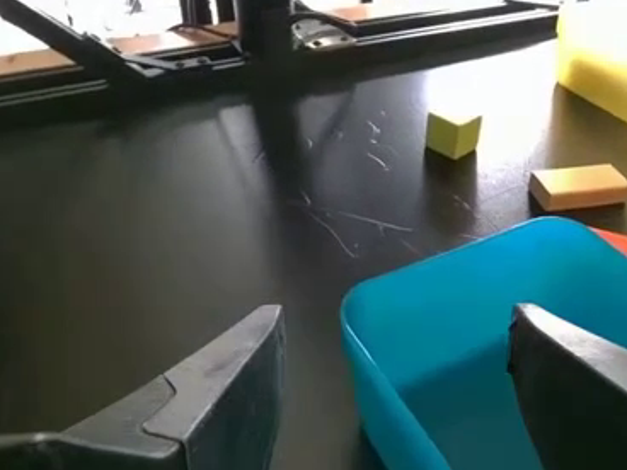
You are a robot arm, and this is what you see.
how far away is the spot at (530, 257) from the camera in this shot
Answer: 9.6 in
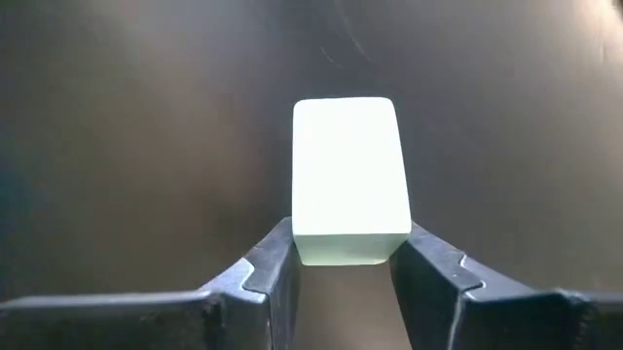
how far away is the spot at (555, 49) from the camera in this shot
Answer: 6.0 in
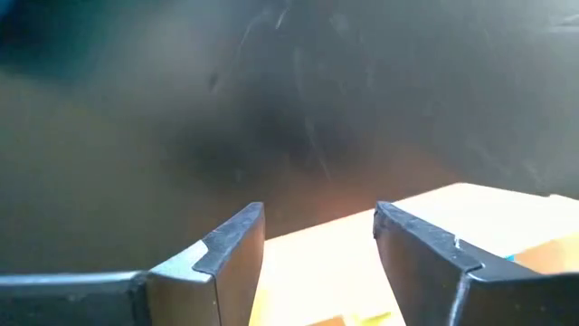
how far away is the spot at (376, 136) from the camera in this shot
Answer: 6.5 in
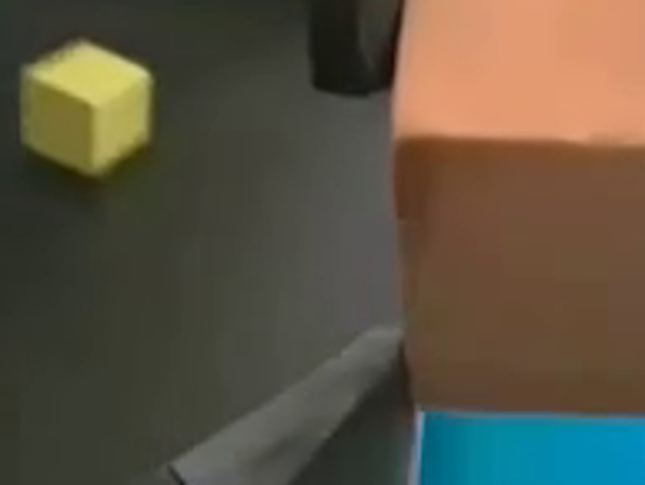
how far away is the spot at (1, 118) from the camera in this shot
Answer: 16.9 in
